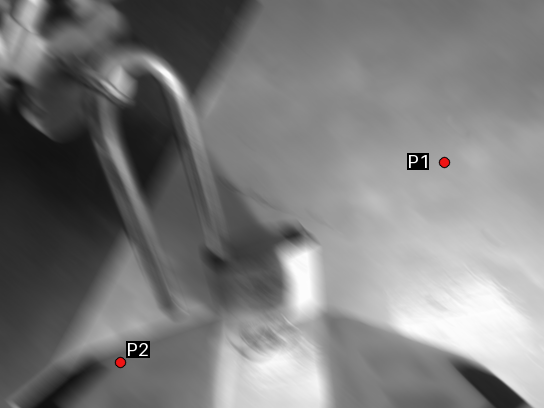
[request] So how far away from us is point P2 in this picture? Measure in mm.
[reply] I'd estimate 65 millimeters.
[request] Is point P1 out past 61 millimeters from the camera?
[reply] Yes.
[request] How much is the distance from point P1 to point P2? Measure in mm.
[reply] I'd say 100 millimeters.
